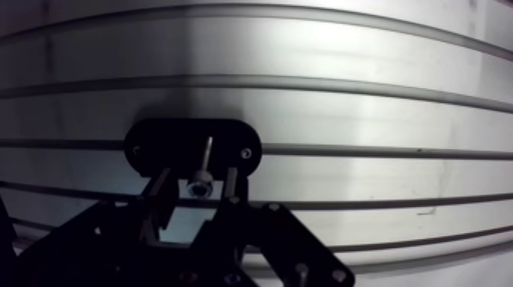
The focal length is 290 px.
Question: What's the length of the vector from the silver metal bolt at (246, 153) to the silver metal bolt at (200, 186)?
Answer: 5.0 cm

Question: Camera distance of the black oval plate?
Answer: 20.6 cm

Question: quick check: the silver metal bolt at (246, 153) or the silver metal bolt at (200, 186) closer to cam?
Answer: the silver metal bolt at (200, 186)

